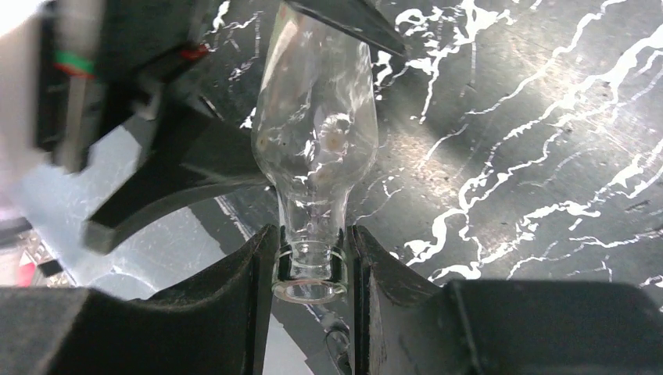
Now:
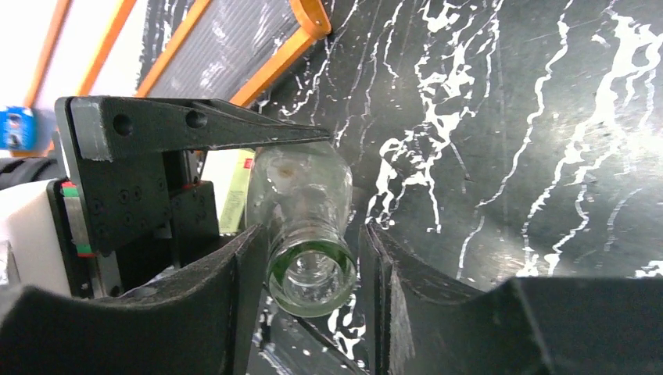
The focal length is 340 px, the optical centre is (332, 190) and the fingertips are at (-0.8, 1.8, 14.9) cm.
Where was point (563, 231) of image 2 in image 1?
[523, 159]
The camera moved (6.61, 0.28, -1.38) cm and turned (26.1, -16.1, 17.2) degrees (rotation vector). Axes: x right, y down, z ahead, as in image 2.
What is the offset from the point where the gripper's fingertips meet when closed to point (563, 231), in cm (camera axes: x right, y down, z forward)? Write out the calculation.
Same point in image 1: (523, 159)
Lens distortion: small
With the camera's turn undone = (523, 159) rotated by (-26.1, 16.1, -17.2) degrees = (686, 240)
Parallax in x = 686 − 563 = 123 px
Pixels from centre = 686 − 332 = 354 px
Depth = (focal length × move right − pixels from centre × move ahead) ÷ parallax = (340 × 6.61 − 354 × (-1.38)) ÷ 123 = (2247.4 − (-488.52)) ÷ 123 = 2735.92 ÷ 123 = 22.2 cm
Right of the camera ≈ 15.3 cm
Down from the camera ≈ 2.7 cm
From the fingertips = (right, down, depth) − fingertips = (15.3, 2.7, 22.2) − (-0.8, 1.8, 14.9) = (16.1, 0.9, 7.3) cm
If I closed now, would that point be between the fingertips? no
